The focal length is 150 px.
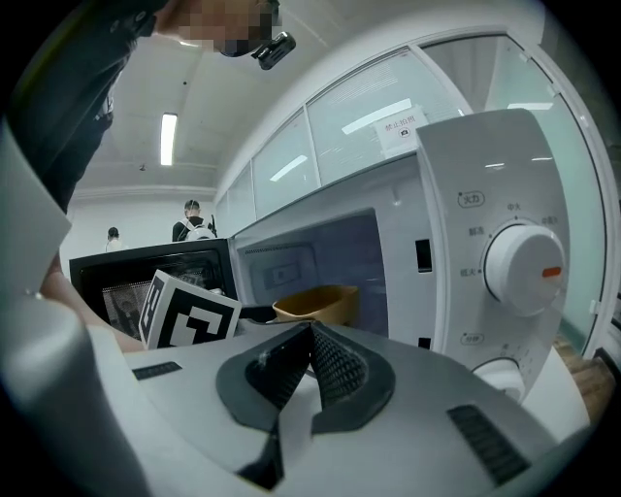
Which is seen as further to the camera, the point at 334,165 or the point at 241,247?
the point at 334,165

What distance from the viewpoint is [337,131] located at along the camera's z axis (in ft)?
3.100

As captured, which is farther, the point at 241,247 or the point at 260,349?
the point at 241,247

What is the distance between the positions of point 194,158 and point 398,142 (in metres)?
4.198

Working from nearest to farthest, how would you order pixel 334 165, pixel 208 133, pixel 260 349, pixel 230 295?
pixel 260 349, pixel 230 295, pixel 334 165, pixel 208 133

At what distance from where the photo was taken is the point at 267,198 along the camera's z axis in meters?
1.657

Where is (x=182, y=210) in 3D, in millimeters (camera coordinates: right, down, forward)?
(-3178, -988, 2892)

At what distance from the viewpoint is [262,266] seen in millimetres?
360

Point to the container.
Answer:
[315,303]

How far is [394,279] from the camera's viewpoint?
4.16 inches

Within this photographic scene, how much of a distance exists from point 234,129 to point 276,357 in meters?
3.639

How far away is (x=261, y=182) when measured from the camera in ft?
5.632

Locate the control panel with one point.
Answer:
(514, 262)

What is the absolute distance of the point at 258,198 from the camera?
70.56 inches

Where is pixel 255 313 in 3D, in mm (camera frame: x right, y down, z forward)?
(-89, 101, 216)

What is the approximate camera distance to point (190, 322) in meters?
0.088

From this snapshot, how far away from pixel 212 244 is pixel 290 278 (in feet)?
0.794

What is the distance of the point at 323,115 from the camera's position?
0.994m

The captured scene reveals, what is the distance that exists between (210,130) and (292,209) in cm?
369.5
